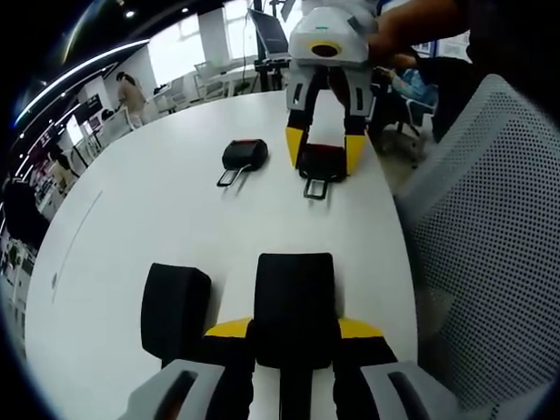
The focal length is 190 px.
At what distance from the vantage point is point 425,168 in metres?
0.15

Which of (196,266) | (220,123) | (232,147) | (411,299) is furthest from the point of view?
(220,123)

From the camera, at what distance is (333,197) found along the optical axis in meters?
0.19

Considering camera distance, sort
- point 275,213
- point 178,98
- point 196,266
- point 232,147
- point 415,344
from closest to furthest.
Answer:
1. point 415,344
2. point 196,266
3. point 275,213
4. point 232,147
5. point 178,98

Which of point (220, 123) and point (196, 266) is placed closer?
point (196, 266)

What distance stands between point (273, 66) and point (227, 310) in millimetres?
780

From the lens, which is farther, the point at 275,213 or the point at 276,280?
the point at 275,213

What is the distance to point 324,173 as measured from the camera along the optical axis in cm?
20.4

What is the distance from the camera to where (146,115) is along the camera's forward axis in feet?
8.05

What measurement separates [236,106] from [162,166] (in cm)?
25.6

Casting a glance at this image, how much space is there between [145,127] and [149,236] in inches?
23.62

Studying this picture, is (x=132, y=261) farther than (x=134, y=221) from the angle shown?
No

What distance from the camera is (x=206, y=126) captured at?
0.37 metres

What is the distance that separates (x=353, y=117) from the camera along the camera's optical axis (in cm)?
18.5

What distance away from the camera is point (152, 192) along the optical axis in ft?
0.81

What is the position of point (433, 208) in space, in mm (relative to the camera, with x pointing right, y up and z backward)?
(145, 5, -141)

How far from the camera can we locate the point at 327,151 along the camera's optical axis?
21.2 centimetres

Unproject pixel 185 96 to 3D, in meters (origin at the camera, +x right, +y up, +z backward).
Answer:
(-1.905, 2.284, -3.015)

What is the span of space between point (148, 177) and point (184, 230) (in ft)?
0.57

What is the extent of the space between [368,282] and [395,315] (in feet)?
0.12

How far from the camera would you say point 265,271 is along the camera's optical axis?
4.40 inches

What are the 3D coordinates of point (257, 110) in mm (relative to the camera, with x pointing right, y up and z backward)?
(-52, 226, -393)

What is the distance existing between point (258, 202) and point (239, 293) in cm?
9.6
